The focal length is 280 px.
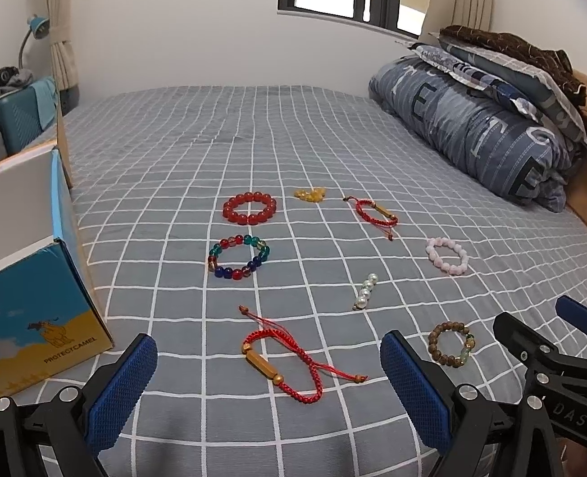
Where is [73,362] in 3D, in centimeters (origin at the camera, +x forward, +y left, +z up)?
(15.5, 17.8, -9.9)

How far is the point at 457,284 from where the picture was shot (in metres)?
0.301

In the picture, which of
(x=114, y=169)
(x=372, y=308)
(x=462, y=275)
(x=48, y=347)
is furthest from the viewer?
(x=114, y=169)

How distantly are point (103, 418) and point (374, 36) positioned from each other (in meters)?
1.439

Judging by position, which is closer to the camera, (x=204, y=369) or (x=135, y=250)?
(x=204, y=369)

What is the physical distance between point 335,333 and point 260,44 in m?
1.208

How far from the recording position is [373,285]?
274mm

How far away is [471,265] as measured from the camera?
33.6 centimetres

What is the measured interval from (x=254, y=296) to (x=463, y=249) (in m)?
0.320

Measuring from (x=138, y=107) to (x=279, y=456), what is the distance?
1129 millimetres

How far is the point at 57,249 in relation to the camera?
0.117 metres

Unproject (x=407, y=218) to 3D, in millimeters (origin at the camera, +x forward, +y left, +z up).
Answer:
(407, -178, 33)

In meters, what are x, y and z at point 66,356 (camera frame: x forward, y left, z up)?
(0.148, 0.178, -0.091)

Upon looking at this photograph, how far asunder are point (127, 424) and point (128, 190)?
36.8 centimetres

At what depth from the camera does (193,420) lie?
0.146 meters

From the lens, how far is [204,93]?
3.210 feet

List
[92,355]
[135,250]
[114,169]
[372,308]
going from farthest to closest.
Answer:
[114,169] → [135,250] → [372,308] → [92,355]

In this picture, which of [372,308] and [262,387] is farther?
[372,308]

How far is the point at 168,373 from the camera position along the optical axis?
17.4cm

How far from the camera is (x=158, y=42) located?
34.70 inches

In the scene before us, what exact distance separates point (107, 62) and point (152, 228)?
1.180 metres

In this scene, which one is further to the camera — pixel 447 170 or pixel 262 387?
pixel 447 170

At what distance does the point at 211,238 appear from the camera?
309 millimetres
